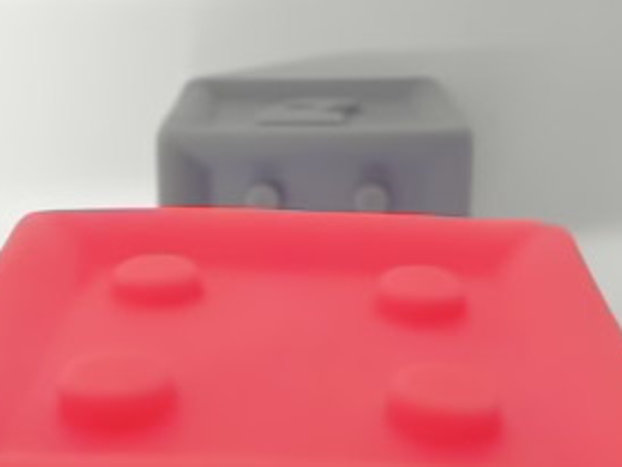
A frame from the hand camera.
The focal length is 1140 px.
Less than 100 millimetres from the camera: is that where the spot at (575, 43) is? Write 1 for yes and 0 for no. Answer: 0
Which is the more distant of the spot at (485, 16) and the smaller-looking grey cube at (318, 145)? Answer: the spot at (485, 16)
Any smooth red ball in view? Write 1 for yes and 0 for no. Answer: 0
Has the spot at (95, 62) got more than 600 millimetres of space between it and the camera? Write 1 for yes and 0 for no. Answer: 0
